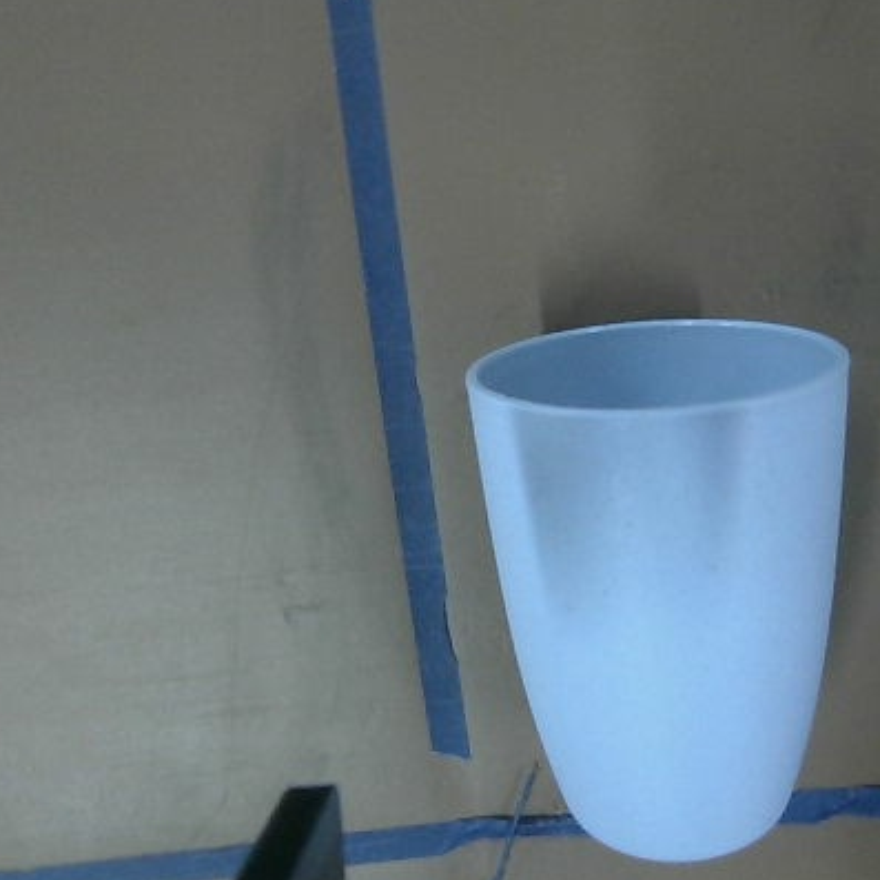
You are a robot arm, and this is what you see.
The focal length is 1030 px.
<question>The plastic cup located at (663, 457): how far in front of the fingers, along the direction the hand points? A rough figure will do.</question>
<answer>I'd say 3 cm.</answer>
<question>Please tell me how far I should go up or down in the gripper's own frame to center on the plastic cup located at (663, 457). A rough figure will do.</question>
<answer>It's 5 cm up.</answer>
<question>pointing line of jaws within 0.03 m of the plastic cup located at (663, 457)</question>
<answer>nope</answer>
